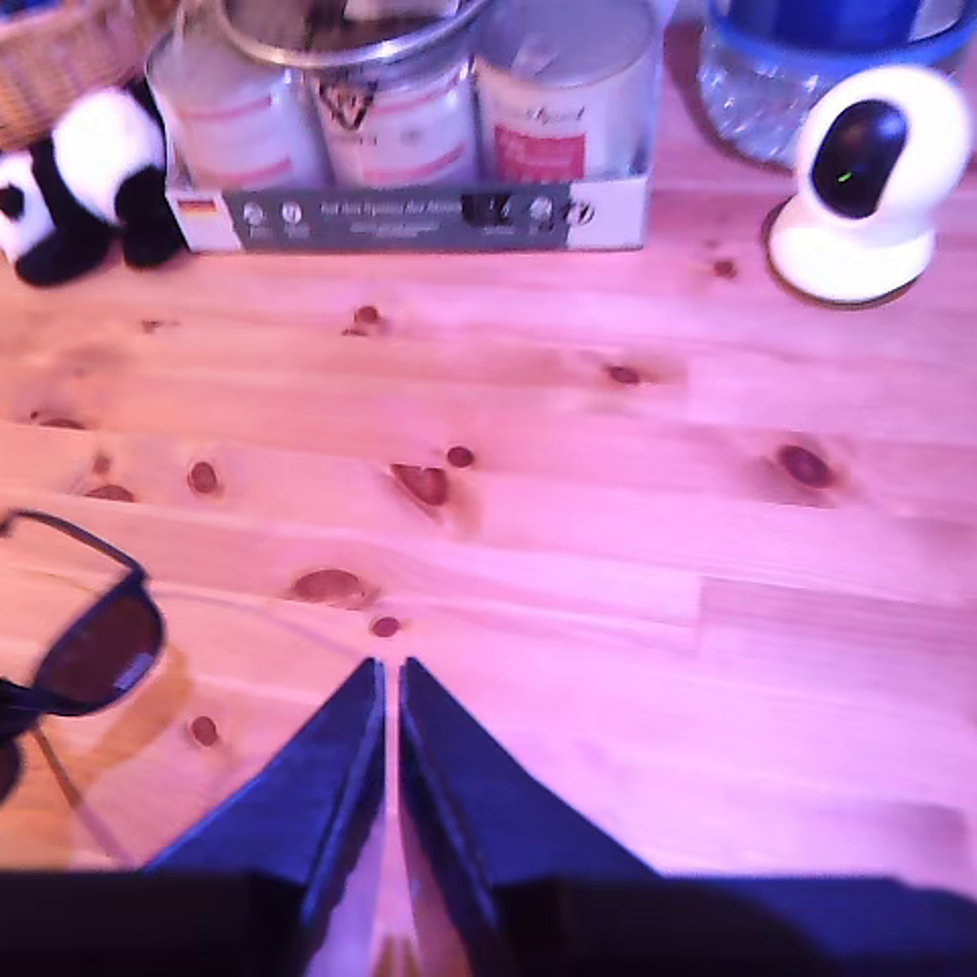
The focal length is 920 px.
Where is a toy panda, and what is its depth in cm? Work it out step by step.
Pixel: (51, 202)
Edge pixels: (58, 123), (87, 271)
Span in pixels = sqrt((87 - 58)^2 + (271 - 123)^2) = 151 px
Physical span ≈ 10.1 cm
Depth = focal length * physical span / span in pixels = 920 * 10.1 / 151 = 61.5 cm
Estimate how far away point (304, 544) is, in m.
0.503
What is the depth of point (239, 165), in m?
0.581
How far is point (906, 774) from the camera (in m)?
0.391
